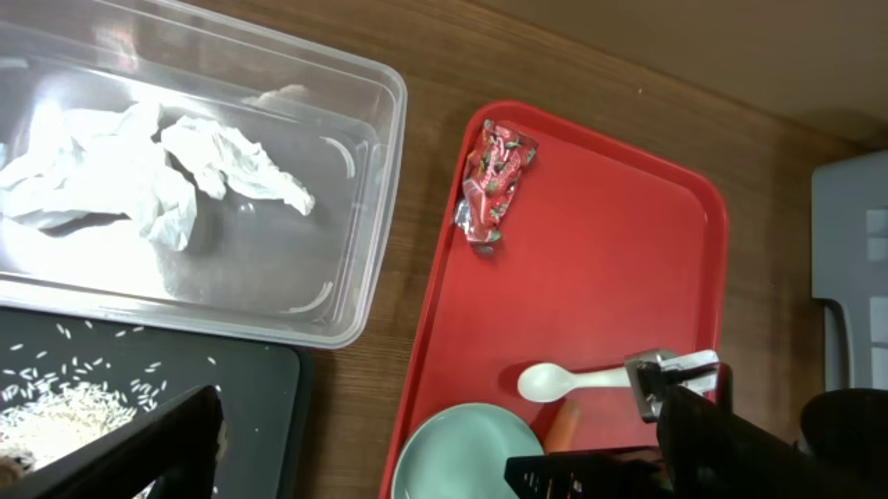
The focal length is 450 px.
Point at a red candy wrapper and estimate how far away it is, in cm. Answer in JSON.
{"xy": [501, 157], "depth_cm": 40.4}
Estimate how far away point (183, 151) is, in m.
0.316
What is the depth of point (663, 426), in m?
0.095
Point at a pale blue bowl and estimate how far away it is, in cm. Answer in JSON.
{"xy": [473, 435], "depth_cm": 35.2}
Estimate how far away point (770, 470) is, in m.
0.064
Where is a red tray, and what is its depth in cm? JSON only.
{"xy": [597, 289], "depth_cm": 43.0}
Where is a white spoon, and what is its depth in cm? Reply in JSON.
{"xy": [547, 381], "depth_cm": 38.6}
